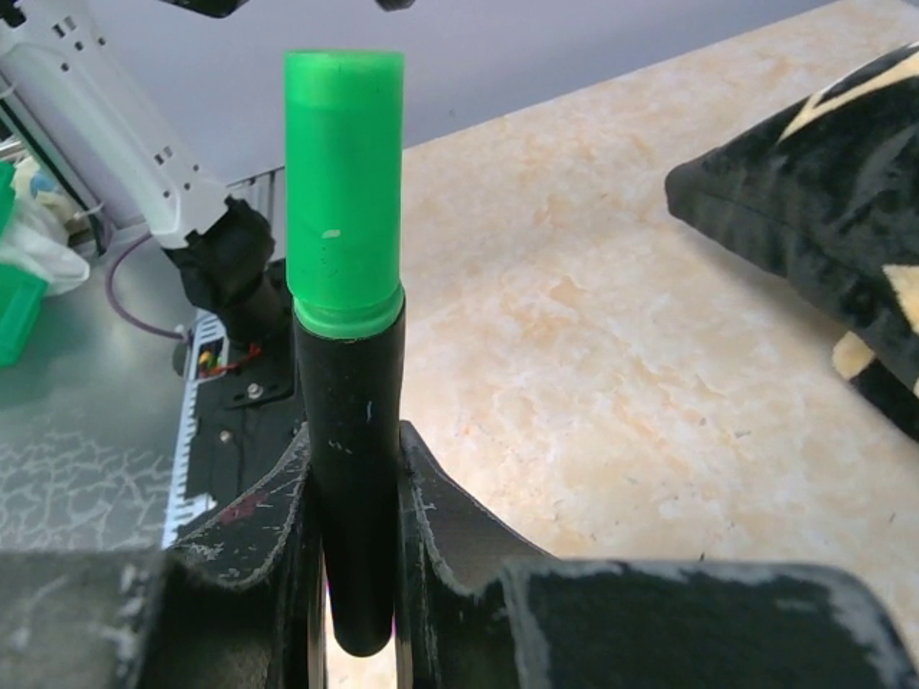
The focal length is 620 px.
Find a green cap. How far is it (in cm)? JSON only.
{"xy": [341, 82], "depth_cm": 7.0}
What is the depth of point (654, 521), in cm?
40.5
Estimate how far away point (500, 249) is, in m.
0.620
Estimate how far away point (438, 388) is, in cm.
53.2
